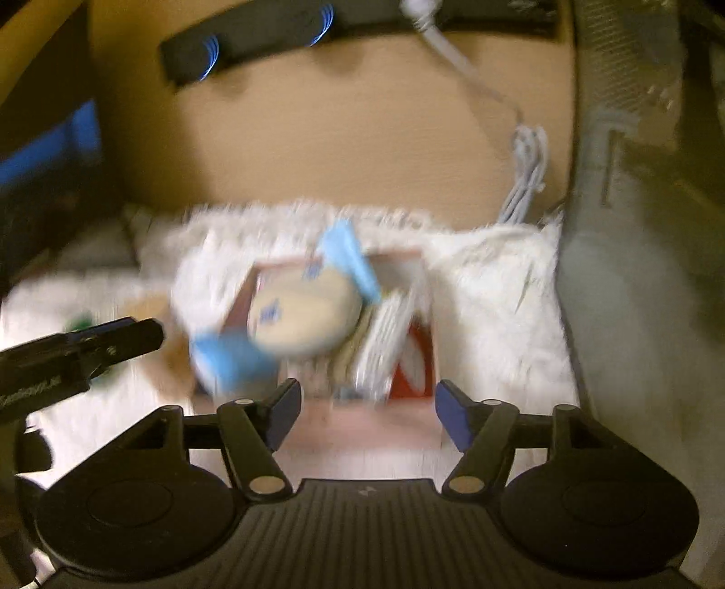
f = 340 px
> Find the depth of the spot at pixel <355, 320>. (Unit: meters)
0.273 meters
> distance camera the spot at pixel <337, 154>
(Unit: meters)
0.395 meters
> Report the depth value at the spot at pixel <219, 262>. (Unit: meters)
0.438 meters
